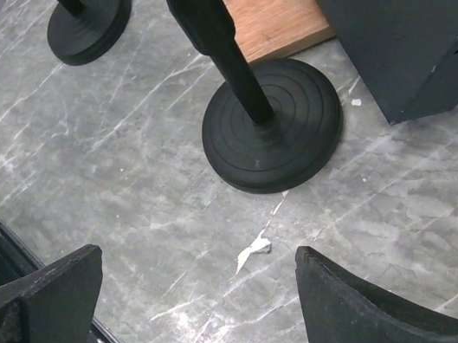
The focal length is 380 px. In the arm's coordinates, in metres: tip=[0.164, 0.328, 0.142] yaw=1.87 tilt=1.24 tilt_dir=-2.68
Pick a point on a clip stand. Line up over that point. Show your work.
Clip stand: at (88, 22)
Where the gripper would land: (284, 288)
Error right in the picture: about -0.189 m
Error up in the picture: about 0.289 m
Picture right, in the arm's axes = (cos(yaw), sin(yaw)) = (cos(1.87), sin(1.87)) = (-0.295, 0.956)
Picture up, in the arm's axes = (-sin(yaw), cos(yaw)) = (-0.956, -0.295)
Move = error right * picture right + error up * picture up = -0.189 * (-0.295, 0.956) + 0.289 * (-0.956, -0.295) = (-0.221, -0.266) m
Goal = tip + move = (0.164, 0.328) + (-0.221, -0.266) = (-0.057, 0.062) m
Length of the move = sqrt((-0.221)^2 + (-0.266)^2) = 0.346 m
Lined up to begin with (within 0.02 m)? 0.346 >= 0.02, so no
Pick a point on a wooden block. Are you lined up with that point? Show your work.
Wooden block: at (281, 25)
Where the gripper would land: (284, 288)
Error right in the picture: about 0.017 m
Error up in the picture: about 0.206 m
Picture right, in the arm's axes = (cos(yaw), sin(yaw)) = (cos(1.87), sin(1.87)) = (-0.295, 0.956)
Picture up, in the arm's axes = (-sin(yaw), cos(yaw)) = (-0.956, -0.295)
Move = error right * picture right + error up * picture up = 0.017 * (-0.295, 0.956) + 0.206 * (-0.956, -0.295) = (-0.202, -0.045) m
Goal = tip + move = (0.164, 0.328) + (-0.202, -0.045) = (-0.038, 0.283) m
Length of the move = sqrt((-0.202)^2 + (-0.045)^2) = 0.207 m
Lined up (within 0.02 m)? 0.207 >= 0.02, so no
